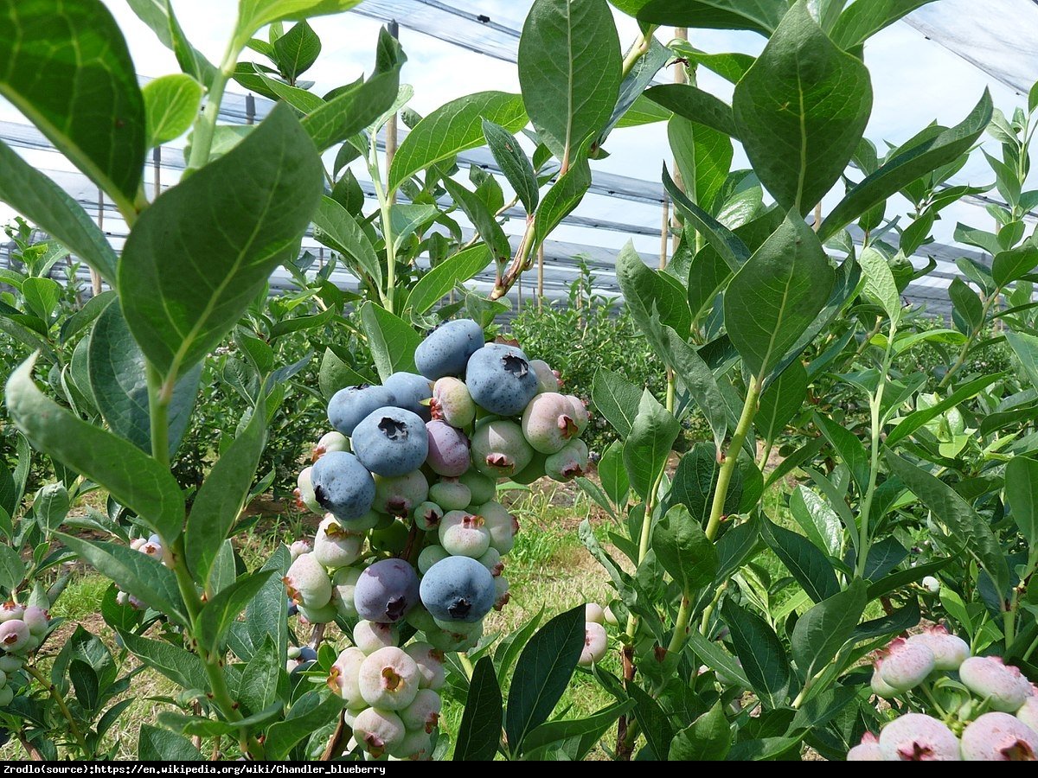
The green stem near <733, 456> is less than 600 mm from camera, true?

Yes

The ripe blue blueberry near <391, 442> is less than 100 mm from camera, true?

No

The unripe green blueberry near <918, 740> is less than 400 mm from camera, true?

Yes

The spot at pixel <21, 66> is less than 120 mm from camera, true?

No

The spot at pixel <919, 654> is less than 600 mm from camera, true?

Yes

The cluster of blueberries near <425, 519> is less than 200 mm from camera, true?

No

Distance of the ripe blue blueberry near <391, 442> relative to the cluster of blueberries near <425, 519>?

Approximately 26 mm.

